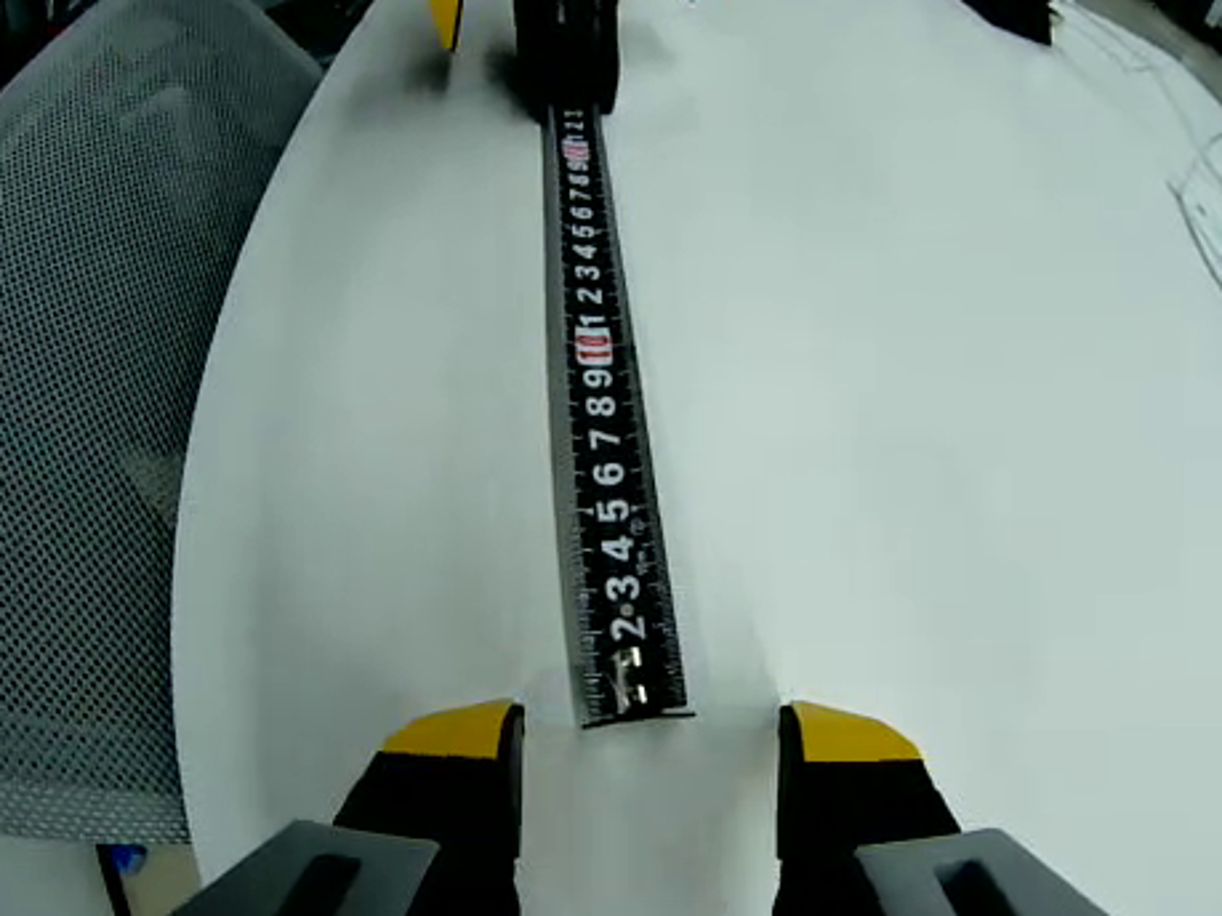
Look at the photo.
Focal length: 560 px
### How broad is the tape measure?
0.025 metres

